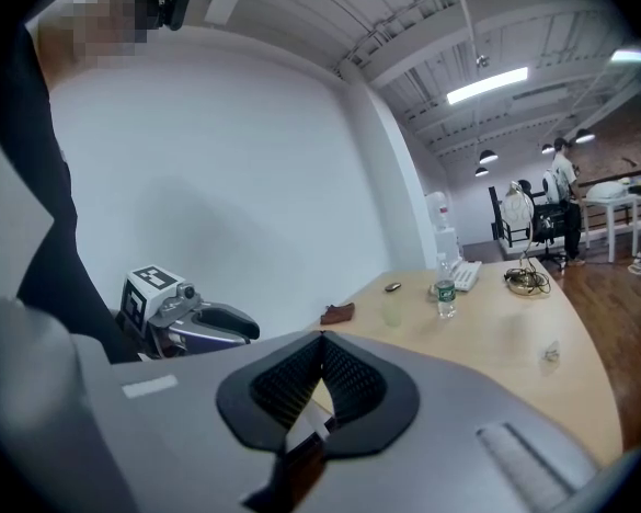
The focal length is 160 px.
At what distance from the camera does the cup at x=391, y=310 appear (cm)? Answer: 67.2
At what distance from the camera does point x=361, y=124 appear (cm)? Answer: 126.4
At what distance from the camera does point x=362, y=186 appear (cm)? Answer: 122.2
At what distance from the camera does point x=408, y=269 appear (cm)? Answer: 138.0
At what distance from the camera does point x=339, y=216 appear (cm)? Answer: 101.3
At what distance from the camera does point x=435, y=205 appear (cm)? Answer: 166.2
